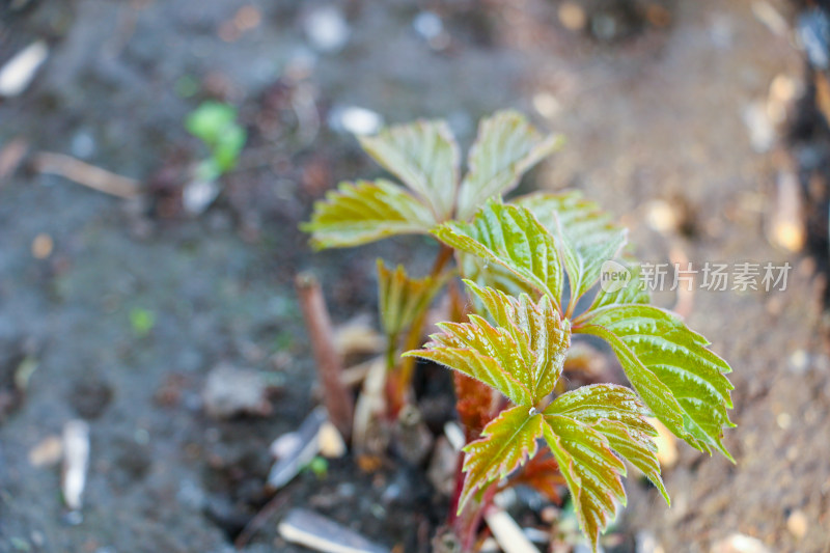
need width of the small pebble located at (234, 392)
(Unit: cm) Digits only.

1.7

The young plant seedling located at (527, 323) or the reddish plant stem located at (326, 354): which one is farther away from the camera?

reddish plant stem

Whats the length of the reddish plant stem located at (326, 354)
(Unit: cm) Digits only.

4.0

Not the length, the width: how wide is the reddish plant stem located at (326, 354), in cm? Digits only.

0.5

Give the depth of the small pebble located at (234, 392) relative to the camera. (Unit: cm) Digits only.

21.8

